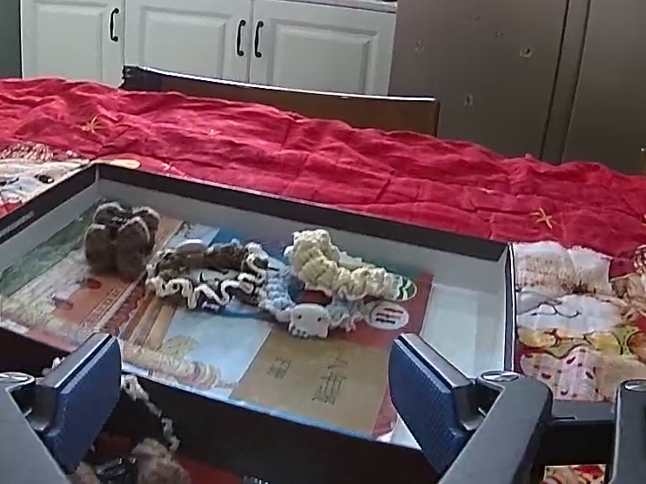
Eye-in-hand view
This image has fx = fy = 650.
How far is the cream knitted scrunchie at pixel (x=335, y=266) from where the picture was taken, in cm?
Around 37.0 cm.
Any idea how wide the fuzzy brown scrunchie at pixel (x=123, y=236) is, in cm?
Around 4.5 cm, I'd say.
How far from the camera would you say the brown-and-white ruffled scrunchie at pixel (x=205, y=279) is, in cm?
Looks like 41.0 cm.
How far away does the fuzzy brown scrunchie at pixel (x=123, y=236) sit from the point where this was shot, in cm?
I'd say 40.2 cm.
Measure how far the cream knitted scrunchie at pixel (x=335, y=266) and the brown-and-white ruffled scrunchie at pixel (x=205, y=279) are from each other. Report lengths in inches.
roughly 3.5 in
